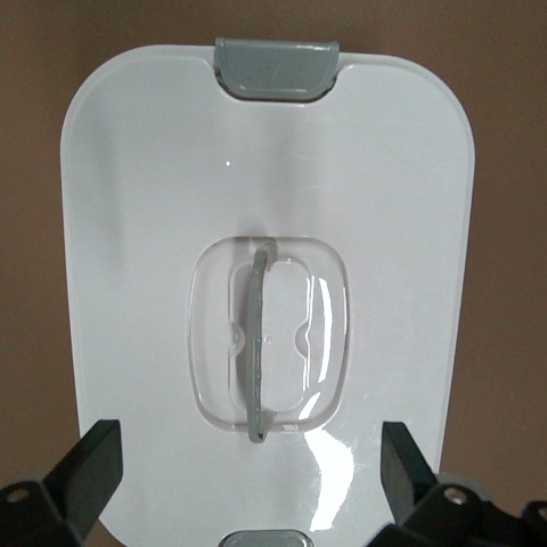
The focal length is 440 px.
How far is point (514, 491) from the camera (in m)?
0.479
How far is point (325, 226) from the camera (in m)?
0.253
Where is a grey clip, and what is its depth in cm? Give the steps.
Position in the image: (254, 68)
Edges: (216, 68), (335, 73)
Span in pixels = sqrt((335 - 216)^2 + (73 - 68)^2) = 119 px
True span ≈ 6.2 cm
Distance from the camera = focal length * true span / span in pixels = 440 * 6.2 / 119 = 22.9 cm
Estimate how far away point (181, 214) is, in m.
0.246
